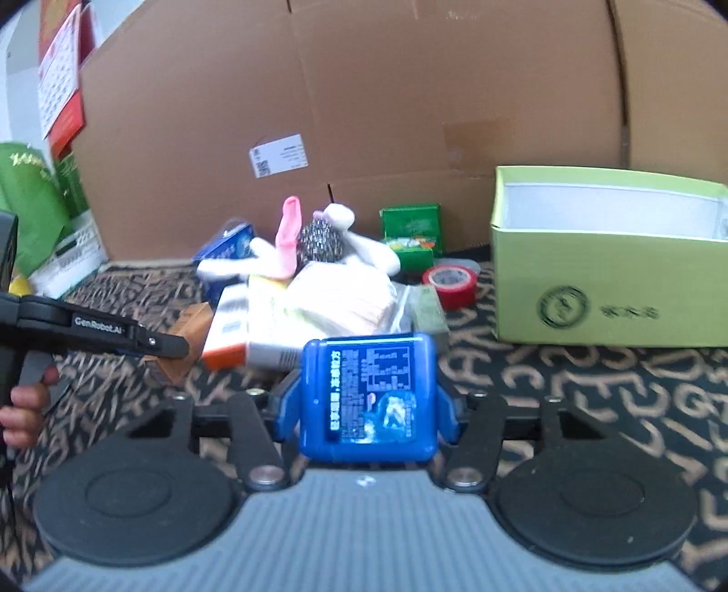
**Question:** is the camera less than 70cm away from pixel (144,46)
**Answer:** Yes

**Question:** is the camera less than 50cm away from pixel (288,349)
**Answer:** Yes

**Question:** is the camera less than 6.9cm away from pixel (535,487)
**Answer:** Yes

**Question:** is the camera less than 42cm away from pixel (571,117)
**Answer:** Yes

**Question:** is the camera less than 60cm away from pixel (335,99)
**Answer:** Yes

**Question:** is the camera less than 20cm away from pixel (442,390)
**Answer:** Yes

